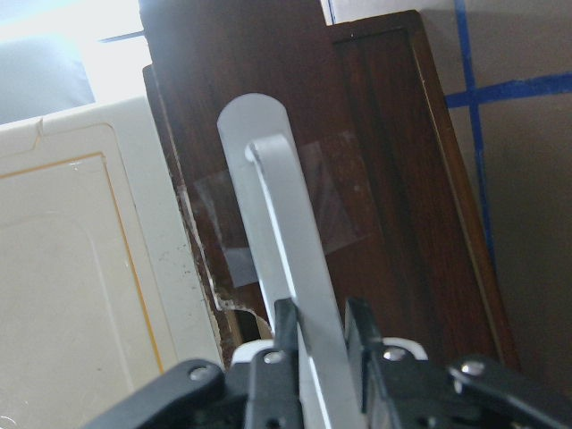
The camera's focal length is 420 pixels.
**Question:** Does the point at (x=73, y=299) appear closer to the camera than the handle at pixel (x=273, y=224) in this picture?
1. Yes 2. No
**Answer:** 2.

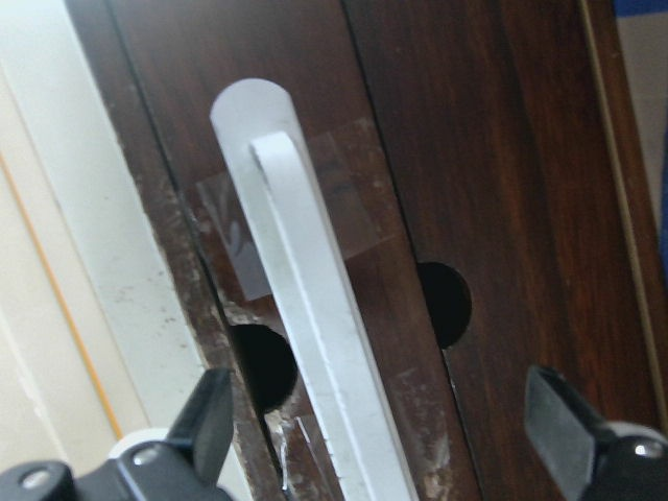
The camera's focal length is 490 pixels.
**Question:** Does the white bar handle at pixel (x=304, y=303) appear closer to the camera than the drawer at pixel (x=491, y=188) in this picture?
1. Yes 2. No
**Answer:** 1.

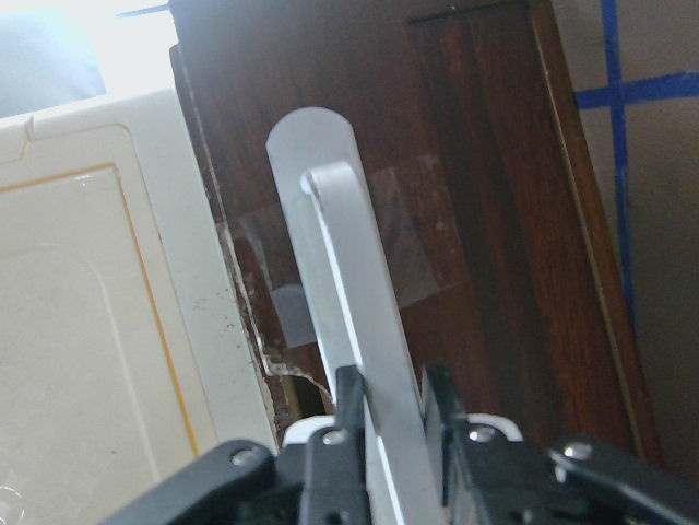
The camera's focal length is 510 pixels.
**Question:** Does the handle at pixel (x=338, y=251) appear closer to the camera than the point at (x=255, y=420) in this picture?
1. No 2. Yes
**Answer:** 2.

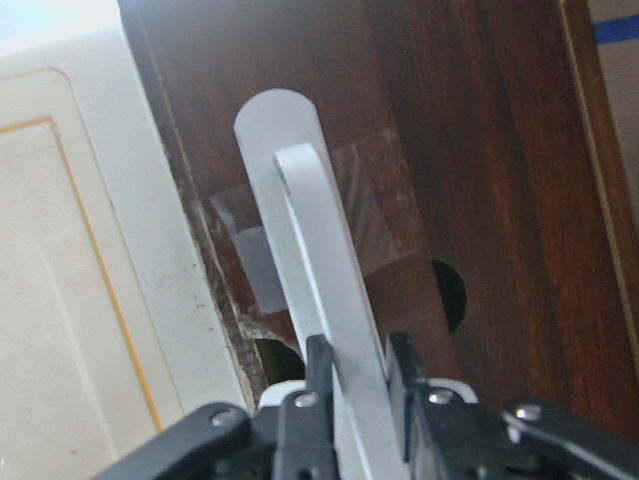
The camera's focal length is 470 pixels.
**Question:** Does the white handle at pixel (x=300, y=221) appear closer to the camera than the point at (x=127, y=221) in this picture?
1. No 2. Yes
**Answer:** 2.

